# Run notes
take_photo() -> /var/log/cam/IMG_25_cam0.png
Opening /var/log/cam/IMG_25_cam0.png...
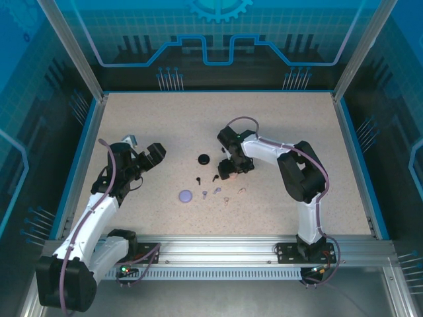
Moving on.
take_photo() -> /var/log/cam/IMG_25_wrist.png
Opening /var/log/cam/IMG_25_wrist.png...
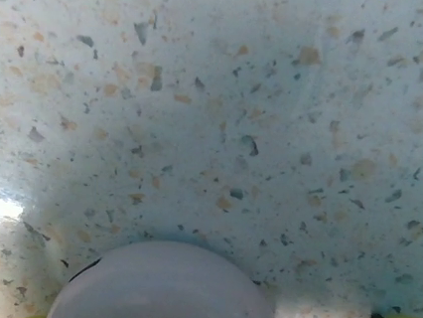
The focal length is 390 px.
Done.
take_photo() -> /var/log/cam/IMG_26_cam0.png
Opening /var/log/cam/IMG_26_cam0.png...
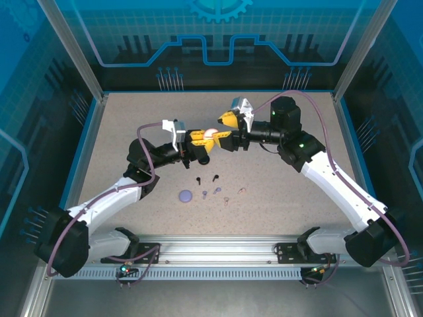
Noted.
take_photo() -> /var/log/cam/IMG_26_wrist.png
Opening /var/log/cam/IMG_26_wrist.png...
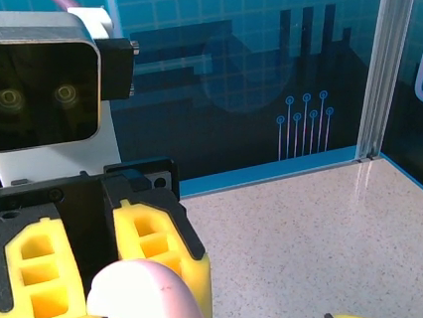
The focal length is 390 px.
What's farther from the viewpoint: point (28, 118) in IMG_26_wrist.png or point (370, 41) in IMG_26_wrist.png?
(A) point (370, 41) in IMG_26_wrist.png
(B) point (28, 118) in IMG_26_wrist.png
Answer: A
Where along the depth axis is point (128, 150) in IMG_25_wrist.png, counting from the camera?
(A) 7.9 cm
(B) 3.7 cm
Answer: A
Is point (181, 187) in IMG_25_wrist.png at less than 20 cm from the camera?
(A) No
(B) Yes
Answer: B
